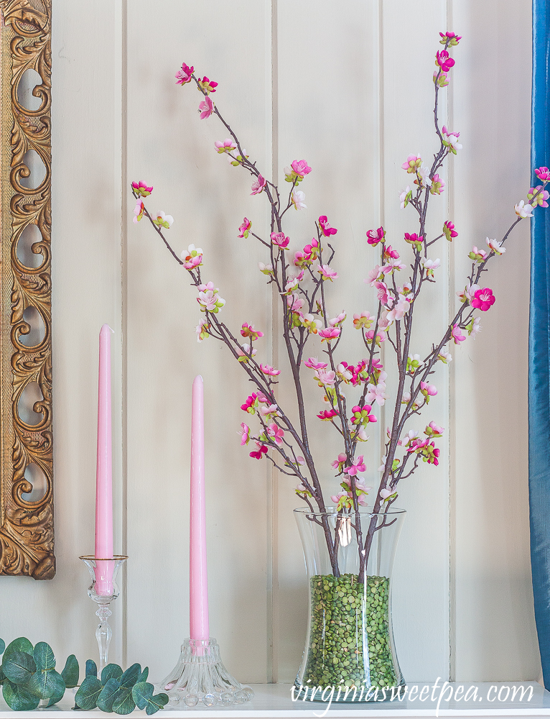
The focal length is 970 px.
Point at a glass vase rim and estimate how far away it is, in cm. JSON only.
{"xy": [361, 512], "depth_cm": 112.2}
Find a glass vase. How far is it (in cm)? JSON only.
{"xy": [349, 605], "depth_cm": 103.0}
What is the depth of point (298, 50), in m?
1.194
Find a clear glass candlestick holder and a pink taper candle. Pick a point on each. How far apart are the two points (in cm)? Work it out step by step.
Clear glass candlestick holder: at (104, 597), depth ≈ 105.0 cm
Pink taper candle: at (104, 471), depth ≈ 106.8 cm
Difference in the image plane ≈ 13.5 cm
Depth difference = 106.8 − 105.0 = 1.8 cm
Total distance = √(difference in the image plane² + depth difference²) = √(13.5² + 1.8²) = 13.6 cm
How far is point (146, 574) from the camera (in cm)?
115.8
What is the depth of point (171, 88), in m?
1.198
